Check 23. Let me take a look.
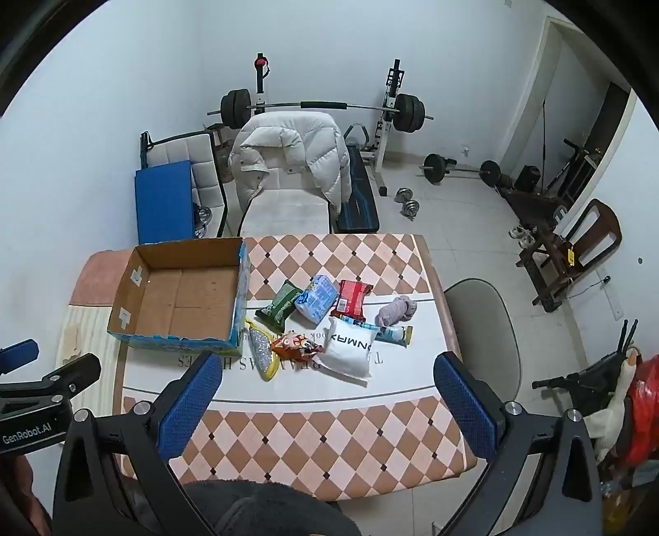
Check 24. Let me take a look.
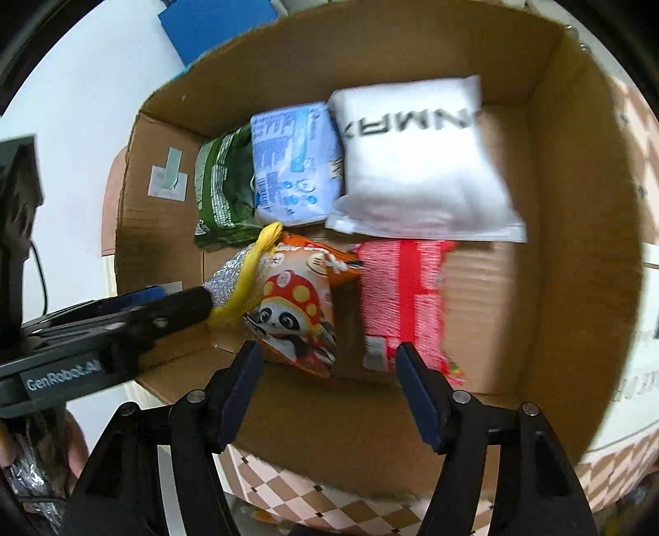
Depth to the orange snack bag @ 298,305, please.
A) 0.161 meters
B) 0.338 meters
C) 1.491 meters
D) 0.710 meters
A
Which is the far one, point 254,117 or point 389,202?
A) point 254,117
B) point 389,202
A
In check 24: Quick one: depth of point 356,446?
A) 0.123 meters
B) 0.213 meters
A
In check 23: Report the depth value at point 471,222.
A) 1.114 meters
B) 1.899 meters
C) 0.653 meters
B
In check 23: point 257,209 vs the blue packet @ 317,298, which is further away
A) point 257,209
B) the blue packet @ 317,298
A
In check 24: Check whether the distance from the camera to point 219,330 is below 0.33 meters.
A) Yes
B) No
A
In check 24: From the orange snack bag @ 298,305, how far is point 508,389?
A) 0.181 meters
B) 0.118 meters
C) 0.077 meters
A
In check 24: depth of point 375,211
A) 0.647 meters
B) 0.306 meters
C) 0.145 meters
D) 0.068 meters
C
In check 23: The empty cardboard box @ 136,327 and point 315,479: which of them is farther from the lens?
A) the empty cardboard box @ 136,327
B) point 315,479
A
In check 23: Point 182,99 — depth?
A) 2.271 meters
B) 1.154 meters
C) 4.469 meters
B
